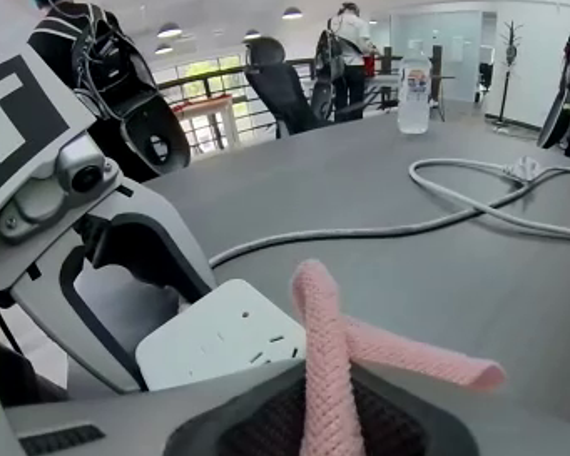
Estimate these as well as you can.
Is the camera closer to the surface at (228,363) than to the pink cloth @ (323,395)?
No
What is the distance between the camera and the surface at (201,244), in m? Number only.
0.269
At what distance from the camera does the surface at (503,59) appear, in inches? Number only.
117.2
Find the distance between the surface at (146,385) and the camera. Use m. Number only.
0.124
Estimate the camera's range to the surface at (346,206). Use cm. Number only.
28.6
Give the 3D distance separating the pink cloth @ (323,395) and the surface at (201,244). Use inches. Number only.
8.7
